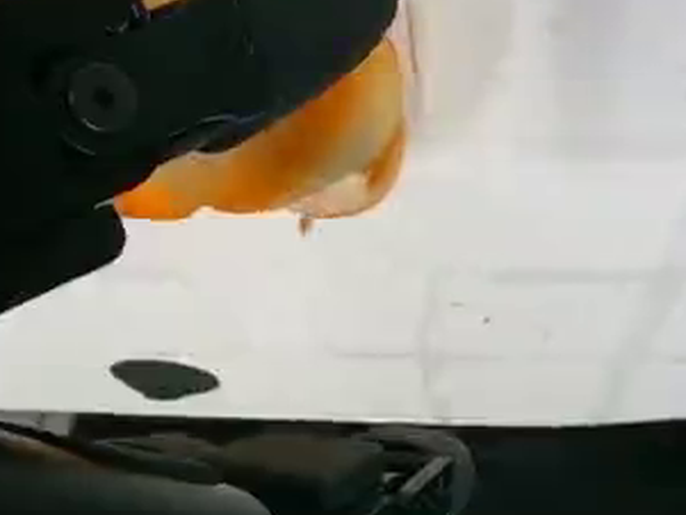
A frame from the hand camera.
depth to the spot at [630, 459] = 29.6 in
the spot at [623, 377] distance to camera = 16.9 in
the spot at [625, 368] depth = 16.3 in
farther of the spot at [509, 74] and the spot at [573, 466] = The spot at [573, 466]
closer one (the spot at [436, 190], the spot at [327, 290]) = The spot at [436, 190]
